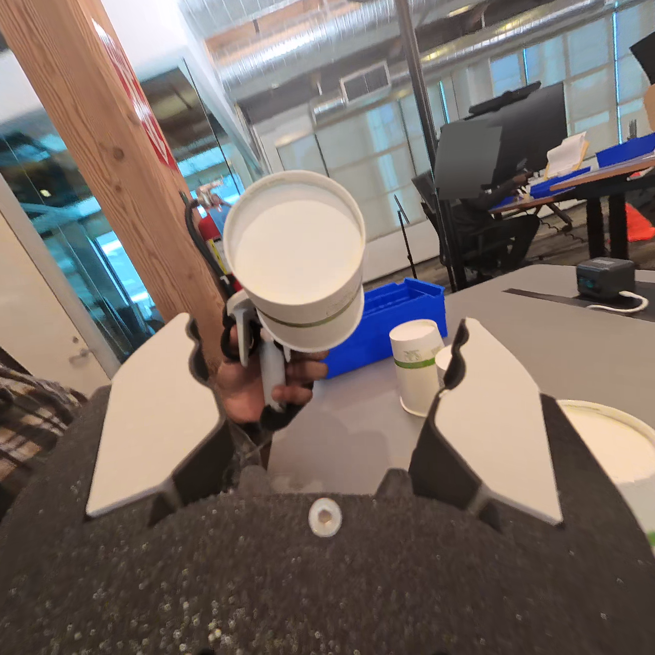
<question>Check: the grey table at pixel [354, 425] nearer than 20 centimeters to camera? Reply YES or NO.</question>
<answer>NO.</answer>
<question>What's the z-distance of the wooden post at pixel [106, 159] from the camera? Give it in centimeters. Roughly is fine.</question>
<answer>Estimated at 66 centimeters.</answer>
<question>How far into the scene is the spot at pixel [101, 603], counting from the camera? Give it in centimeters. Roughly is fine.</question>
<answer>Approximately 4 centimeters.</answer>
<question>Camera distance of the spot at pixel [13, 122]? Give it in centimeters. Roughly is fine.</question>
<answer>It's about 185 centimeters away.</answer>
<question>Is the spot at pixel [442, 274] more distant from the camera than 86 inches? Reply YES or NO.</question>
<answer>YES.</answer>
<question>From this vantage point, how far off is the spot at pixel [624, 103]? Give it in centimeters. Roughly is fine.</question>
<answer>481 centimeters, roughly.</answer>
